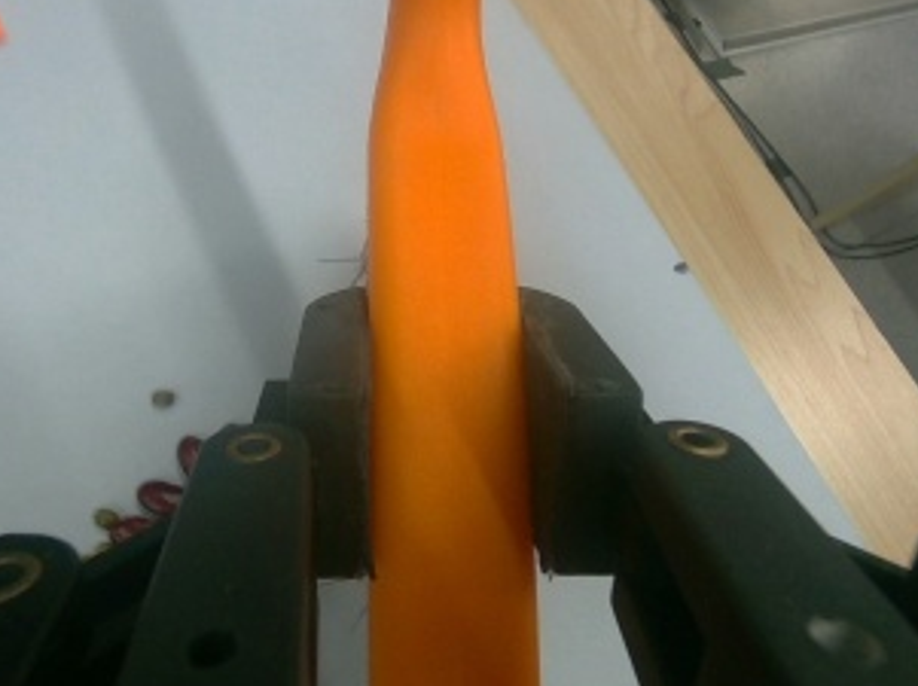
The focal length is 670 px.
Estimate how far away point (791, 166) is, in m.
1.403
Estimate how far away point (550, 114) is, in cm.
24.3
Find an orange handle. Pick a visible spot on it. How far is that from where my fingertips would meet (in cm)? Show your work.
Where the fingertips would meet: at (438, 392), depth: about 11.2 cm
Orange handle: at (452, 589), depth: about 8.1 cm
Forward = object depth - fingertip depth = 8.1 - 11.2 = -3.1 cm
Right of the fingertips: about -0.1 cm
Down from the fingertips: about 2.2 cm
Straight-line distance = sqrt(forward^2 + right^2 + down^2) = sqrt((-3.1)^2 + (-0.1)^2 + 2.2^2) = 3.8 cm
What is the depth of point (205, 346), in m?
0.171
